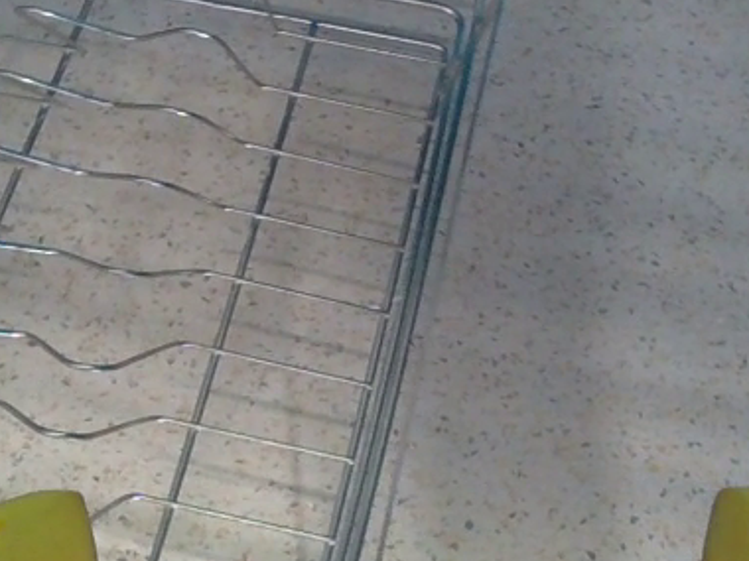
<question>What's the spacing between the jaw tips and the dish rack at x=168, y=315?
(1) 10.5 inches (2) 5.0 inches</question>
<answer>1</answer>
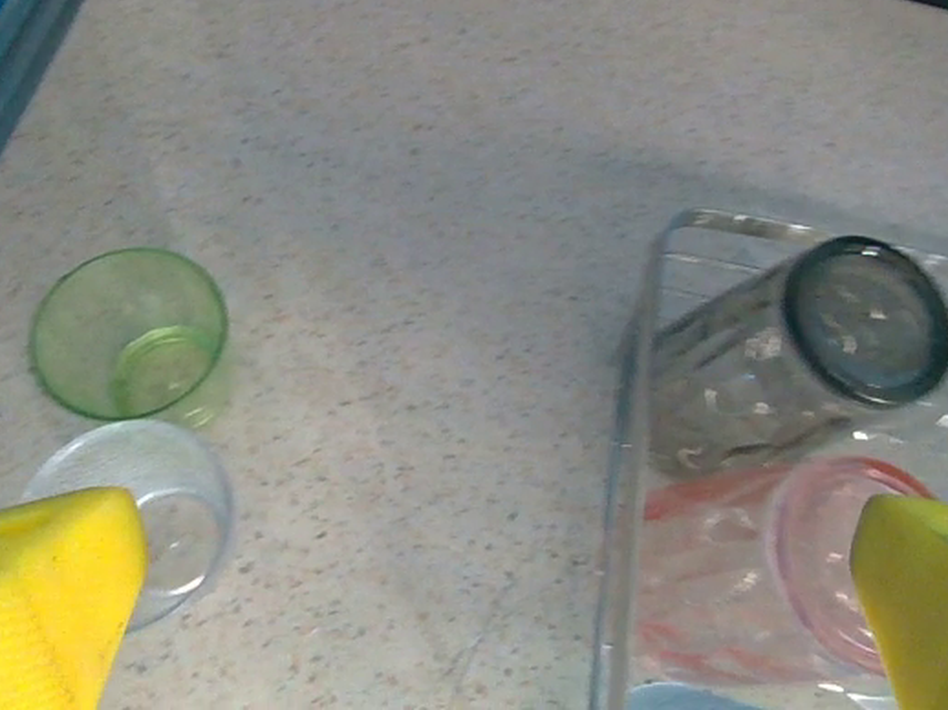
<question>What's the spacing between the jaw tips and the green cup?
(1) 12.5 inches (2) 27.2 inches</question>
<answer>1</answer>
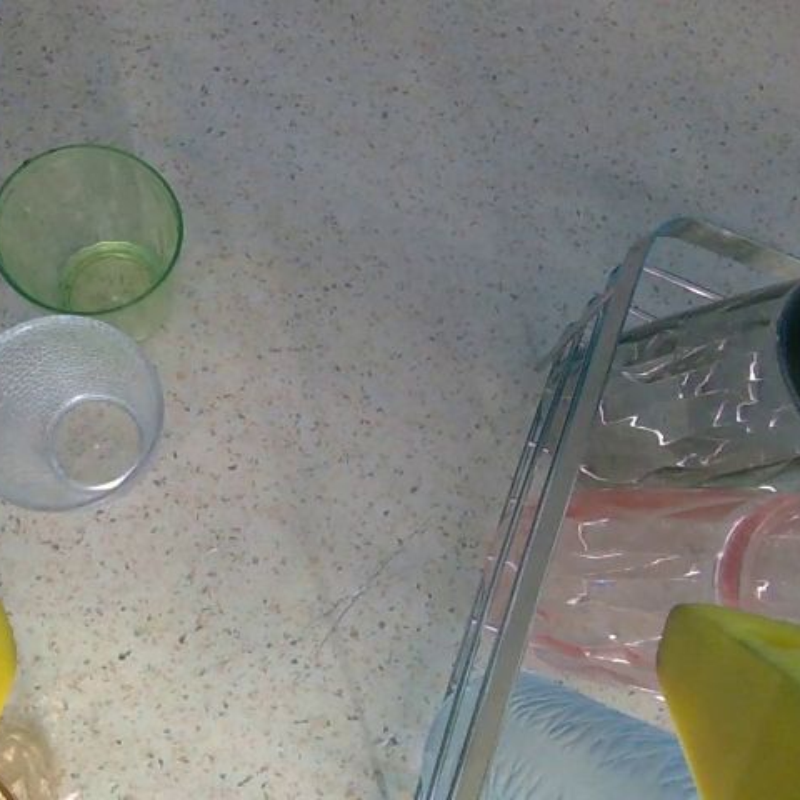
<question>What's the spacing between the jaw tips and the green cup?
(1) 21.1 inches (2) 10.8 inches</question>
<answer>2</answer>
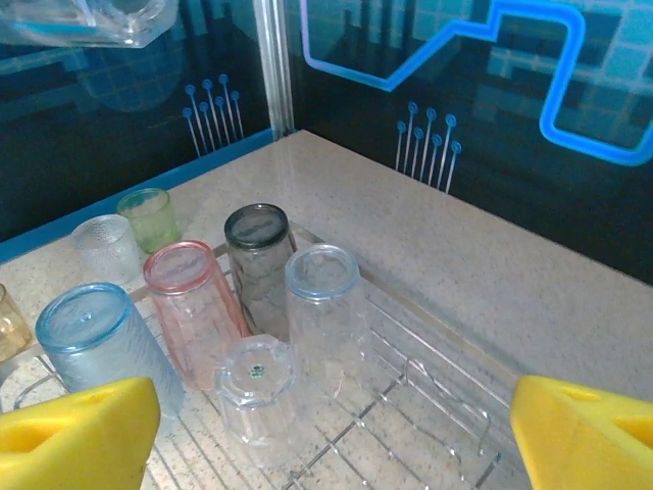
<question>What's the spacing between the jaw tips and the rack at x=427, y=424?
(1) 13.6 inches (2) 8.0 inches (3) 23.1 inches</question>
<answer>1</answer>
